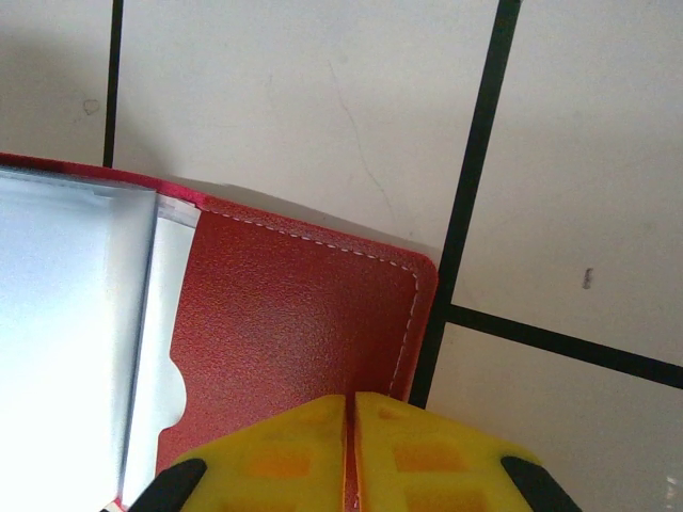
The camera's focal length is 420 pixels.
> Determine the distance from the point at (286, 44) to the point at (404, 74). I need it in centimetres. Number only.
2.9
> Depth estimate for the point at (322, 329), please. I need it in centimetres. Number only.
9.5
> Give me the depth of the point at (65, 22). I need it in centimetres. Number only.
11.9
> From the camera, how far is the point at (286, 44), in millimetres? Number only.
94
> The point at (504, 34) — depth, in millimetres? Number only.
77
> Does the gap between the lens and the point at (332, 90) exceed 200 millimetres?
no
